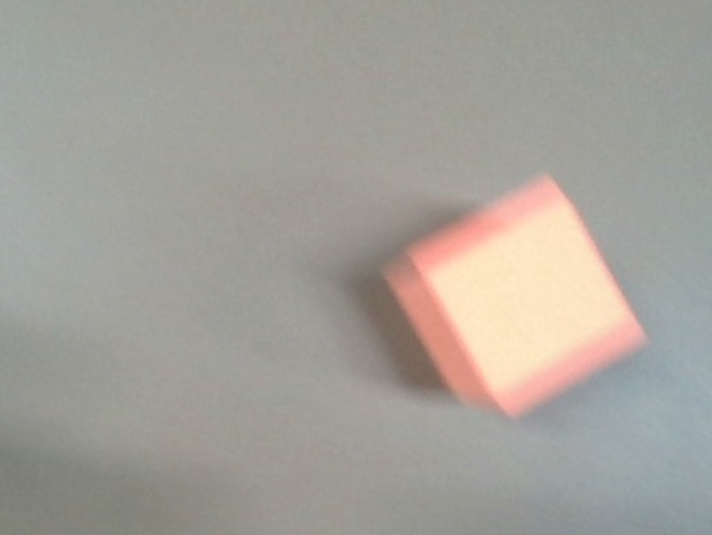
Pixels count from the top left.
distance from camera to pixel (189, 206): 32.1 cm.
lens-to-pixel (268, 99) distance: 33.0 cm.
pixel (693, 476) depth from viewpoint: 33.4 cm.
